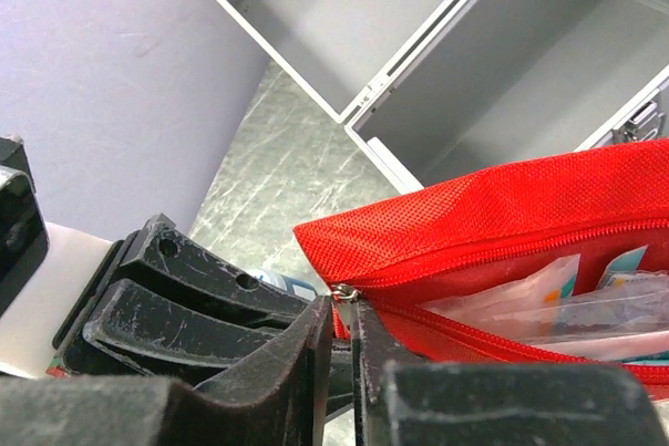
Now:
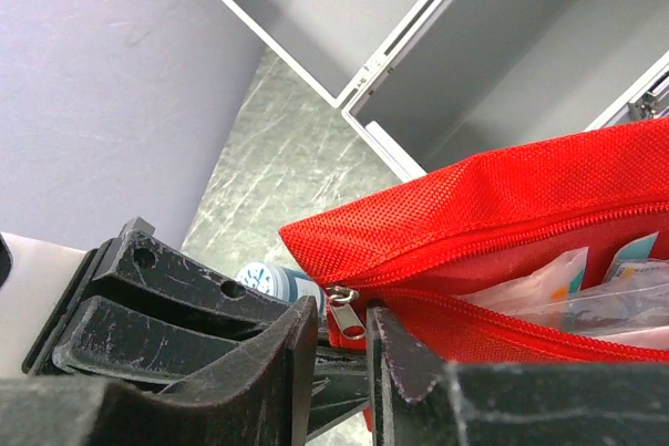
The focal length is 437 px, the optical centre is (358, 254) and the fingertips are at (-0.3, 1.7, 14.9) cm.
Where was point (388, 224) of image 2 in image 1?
[395, 230]
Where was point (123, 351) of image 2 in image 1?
[147, 330]
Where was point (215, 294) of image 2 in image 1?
[231, 285]
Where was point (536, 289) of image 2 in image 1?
[530, 291]
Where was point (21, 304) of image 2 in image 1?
[55, 284]
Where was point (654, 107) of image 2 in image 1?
[635, 134]
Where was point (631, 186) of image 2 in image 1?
[626, 203]
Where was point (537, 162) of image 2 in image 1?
[540, 177]
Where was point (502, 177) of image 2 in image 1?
[506, 191]
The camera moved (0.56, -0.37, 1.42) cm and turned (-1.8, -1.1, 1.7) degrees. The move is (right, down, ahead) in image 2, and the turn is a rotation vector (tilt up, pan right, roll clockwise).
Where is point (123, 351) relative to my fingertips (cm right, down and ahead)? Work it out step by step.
In image 1: (147, 330)
Lens distortion: small
Corrected for the turn = (147, 330) rotated by (1.8, 1.1, -1.7) degrees = (160, 321)
Parallax in x = 160 − 123 = 37 px
Pixels from centre = 160 − 358 = -198 px
Depth = (focal length × move right − pixels from centre × move ahead) ÷ parallax = (437 × 0.56 − (-198) × 1.42) ÷ 37 = (244.72 − (-281.16)) ÷ 37 = 525.88 ÷ 37 = 14.2 cm
Right of the camera = (x − centre x) × depth ÷ focal length = (123 − 358) × 14.2 ÷ 437 = -7.6 cm
Down from the camera = (y − centre y) × depth ÷ focal length = (351 − 254) × 14.2 ÷ 437 = 3.2 cm
From the fingertips = (right, down, depth) − fingertips = (-7.6, 3.2, 14.2) − (-0.3, 1.7, 14.9) = (-7.3, 1.5, -0.7) cm
Between the fingers? no
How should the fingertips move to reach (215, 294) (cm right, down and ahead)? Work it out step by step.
In image 1: (231, 285)
Lens distortion: small
Corrected for the turn = (231, 285) rotated by (1.8, 1.1, -1.7) degrees = (241, 275)
Parallax in x = 241 − 215 = 26 px
Pixels from centre = 241 − 358 = -117 px
Depth = (focal length × move right − pixels from centre × move ahead) ÷ parallax = (437 × 0.56 − (-117) × 1.42) ÷ 26 = (244.72 − (-166.14)) ÷ 26 = 410.86 ÷ 26 = 15.8 cm
Right of the camera = (x − centre x) × depth ÷ focal length = (215 − 358) × 15.8 ÷ 437 = -5.2 cm
Down from the camera = (y − centre y) × depth ÷ focal length = (294 − 254) × 15.8 ÷ 437 = 1.4 cm
From the fingertips = (right, down, depth) − fingertips = (-5.2, 1.4, 15.8) − (-0.3, 1.7, 14.9) = (-4.9, -0.3, 0.9) cm
Between the fingers? maybe
